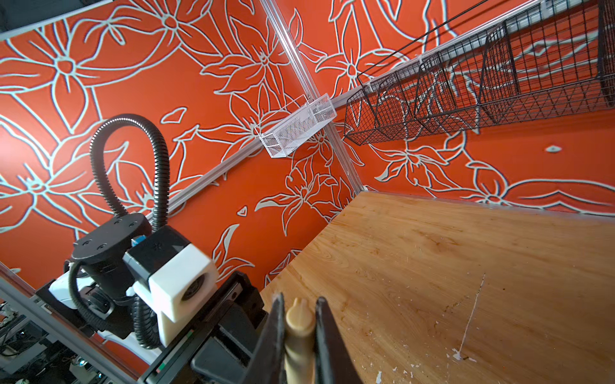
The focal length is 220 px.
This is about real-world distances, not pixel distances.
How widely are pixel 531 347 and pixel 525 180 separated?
0.341m

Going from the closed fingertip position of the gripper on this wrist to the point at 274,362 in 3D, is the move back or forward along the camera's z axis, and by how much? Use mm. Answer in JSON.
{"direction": "back", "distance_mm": 33}

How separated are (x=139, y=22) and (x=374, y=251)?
3.033 ft

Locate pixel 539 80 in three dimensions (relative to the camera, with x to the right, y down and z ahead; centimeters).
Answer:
(42.0, -17.6, 37.8)

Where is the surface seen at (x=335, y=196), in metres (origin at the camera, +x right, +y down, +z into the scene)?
(0.156, 0.039, 0.988)

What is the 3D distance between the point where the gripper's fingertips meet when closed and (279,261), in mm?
817

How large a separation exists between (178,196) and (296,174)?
0.427m

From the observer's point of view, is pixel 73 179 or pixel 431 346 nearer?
pixel 431 346

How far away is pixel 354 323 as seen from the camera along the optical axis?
19.98 inches

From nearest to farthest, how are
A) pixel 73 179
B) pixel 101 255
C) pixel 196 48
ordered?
pixel 101 255, pixel 73 179, pixel 196 48

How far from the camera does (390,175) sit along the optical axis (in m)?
0.825

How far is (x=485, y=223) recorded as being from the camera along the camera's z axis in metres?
0.533

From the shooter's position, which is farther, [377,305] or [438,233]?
[438,233]

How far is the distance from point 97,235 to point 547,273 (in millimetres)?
675

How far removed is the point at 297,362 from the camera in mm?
79

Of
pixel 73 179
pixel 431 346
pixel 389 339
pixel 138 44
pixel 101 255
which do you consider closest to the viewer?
pixel 101 255

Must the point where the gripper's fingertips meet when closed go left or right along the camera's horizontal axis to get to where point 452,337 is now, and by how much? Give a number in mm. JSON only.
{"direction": "right", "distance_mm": 274}

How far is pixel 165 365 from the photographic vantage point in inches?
6.25

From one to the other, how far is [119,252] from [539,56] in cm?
64.5

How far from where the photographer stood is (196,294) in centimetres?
13.9

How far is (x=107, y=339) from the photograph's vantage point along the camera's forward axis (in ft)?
2.032

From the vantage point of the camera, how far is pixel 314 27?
2.293ft

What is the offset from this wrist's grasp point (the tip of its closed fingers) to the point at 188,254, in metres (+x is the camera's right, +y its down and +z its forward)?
(-0.074, -0.010, 0.045)

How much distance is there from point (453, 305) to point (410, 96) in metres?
0.472

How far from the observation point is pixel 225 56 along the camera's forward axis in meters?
0.728

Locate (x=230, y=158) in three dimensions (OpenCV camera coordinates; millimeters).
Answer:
(-246, -94, 745)

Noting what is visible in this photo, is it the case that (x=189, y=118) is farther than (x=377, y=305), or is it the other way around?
(x=189, y=118)
